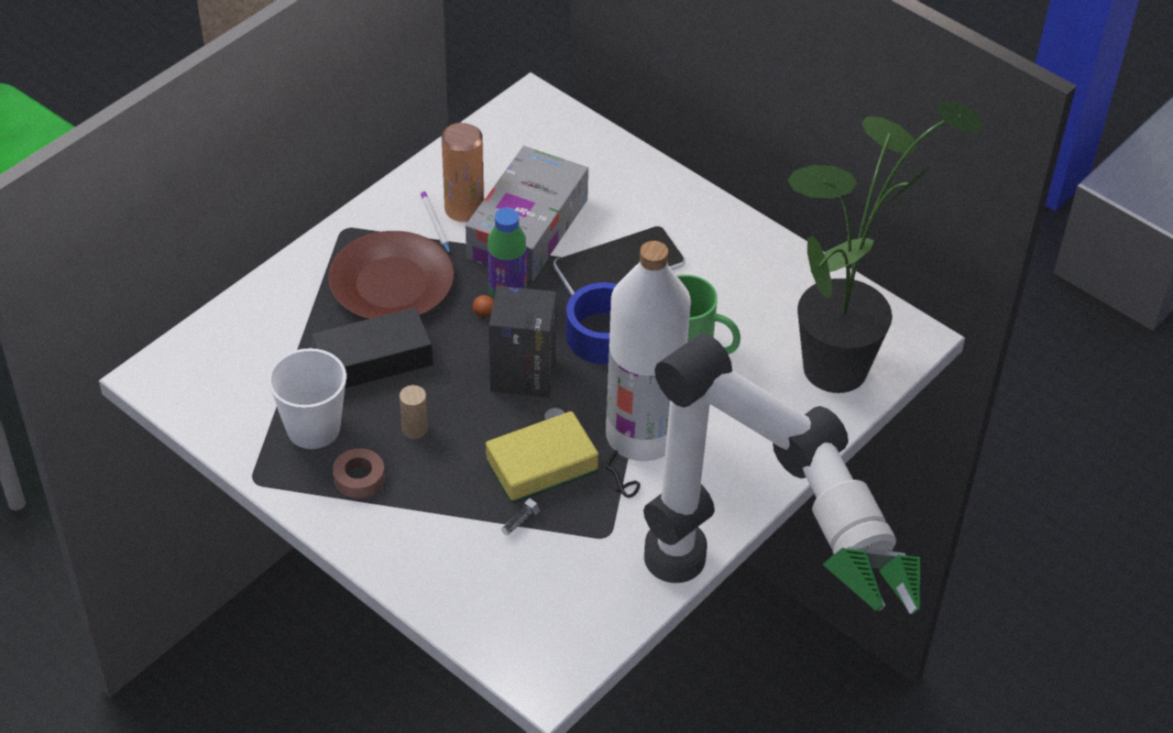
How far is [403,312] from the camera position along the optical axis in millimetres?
2545

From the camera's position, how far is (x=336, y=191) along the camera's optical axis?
9.901 ft

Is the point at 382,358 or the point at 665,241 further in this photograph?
the point at 665,241

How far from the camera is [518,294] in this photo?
2.46 metres

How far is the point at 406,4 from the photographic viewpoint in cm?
290.8

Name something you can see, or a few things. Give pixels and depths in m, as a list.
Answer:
- pen [435, 221]: 2.694 m

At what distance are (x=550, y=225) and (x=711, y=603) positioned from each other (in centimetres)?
99.8

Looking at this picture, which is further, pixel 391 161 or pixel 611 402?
pixel 391 161

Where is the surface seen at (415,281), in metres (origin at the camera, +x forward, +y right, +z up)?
(2.629, -0.217, 0.108)

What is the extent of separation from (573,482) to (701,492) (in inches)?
8.19

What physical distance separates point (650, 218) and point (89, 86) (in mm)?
1891

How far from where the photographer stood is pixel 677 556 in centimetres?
231.8

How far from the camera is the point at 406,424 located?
245.0 cm

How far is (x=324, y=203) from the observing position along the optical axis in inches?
118.53

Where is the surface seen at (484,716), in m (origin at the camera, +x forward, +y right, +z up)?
(3.259, -0.161, -0.550)

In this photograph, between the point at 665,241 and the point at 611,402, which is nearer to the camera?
the point at 611,402

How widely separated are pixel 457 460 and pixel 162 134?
0.60 meters

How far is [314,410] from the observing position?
238.2 cm
